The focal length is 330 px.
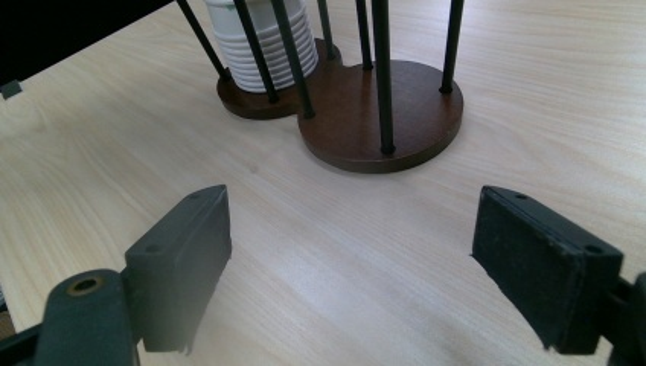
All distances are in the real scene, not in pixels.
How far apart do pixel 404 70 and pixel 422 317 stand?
0.556 feet

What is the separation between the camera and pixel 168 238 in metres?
0.07

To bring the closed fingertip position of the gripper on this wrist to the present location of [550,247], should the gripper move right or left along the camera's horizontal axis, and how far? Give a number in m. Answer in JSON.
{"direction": "right", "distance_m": 0.039}

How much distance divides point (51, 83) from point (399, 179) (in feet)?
1.43

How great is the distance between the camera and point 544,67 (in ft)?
0.74

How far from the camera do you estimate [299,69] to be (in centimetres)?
19.9

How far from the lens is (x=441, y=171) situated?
0.19 m

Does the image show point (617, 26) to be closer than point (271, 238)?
No

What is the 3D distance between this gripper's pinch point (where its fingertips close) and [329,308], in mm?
62

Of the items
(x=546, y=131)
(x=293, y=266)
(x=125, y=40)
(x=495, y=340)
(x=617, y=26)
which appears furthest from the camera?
(x=125, y=40)

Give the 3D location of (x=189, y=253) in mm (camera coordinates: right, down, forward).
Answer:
(-29, 16, 72)

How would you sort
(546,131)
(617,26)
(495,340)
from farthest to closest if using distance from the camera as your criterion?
1. (617,26)
2. (546,131)
3. (495,340)

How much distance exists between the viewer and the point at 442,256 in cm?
15.3

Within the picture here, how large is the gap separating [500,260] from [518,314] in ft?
0.21

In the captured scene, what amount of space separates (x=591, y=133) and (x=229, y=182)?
214 millimetres

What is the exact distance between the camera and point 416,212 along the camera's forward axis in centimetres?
17.1

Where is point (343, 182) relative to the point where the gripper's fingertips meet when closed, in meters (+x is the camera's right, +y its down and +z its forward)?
(0.004, -0.007, 0.083)

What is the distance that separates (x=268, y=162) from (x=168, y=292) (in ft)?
0.52

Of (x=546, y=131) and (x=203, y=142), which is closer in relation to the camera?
(x=546, y=131)

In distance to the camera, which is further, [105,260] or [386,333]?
[105,260]

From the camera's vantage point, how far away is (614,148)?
17.2 cm

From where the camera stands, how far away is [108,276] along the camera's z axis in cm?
6.4

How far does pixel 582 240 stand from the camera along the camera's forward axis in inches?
2.63

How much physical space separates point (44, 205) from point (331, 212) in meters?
0.22

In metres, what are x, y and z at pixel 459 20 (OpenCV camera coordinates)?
(0.074, -0.087, 0.177)

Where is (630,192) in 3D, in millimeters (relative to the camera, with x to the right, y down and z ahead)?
(144, 5, 154)

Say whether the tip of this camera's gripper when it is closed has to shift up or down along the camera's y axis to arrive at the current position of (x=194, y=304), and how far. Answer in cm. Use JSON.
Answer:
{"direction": "down", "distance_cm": 2.1}
